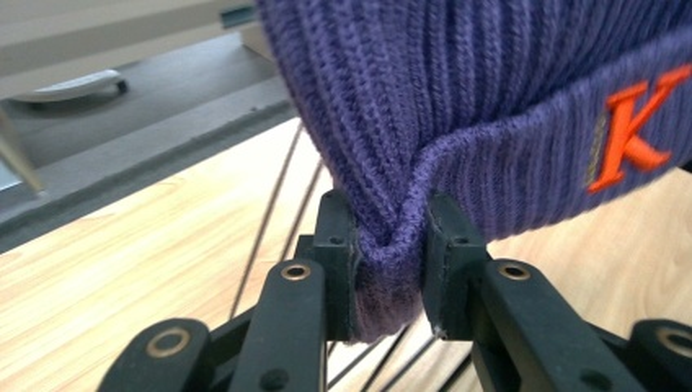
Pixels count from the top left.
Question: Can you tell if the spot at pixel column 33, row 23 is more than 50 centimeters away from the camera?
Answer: Yes

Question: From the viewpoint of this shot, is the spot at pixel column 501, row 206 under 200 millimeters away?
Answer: Yes

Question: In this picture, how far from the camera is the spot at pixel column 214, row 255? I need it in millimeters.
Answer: 355

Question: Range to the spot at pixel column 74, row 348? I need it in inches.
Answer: 11.4

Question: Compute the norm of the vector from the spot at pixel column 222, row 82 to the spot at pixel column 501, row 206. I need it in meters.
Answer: 1.790

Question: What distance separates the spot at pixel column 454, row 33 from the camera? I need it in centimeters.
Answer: 10.5

